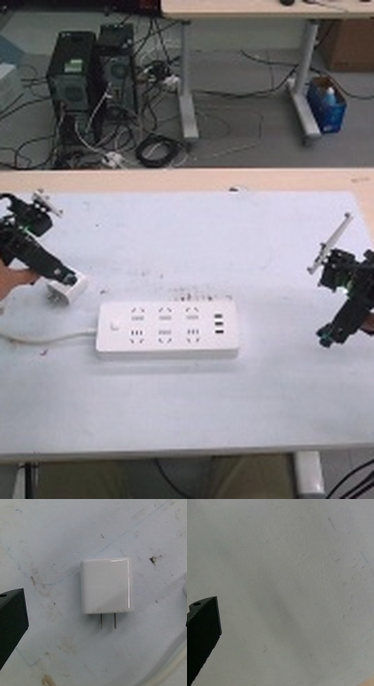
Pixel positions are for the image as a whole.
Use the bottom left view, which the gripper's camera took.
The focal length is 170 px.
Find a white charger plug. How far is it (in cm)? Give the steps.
Pixel: (106, 585)
Edge pixels: (81, 595), (131, 592)
Size in pixels = sqrt((131 - 81)^2 + (595 - 592)^2) = 50 px
Real size: about 4.5 cm
Distance = focal length * real size / size in pixels = 170 * 4.5 / 50 = 15.3 cm
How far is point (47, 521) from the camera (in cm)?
18.2
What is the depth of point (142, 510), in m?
0.18
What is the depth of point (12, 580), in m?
0.18
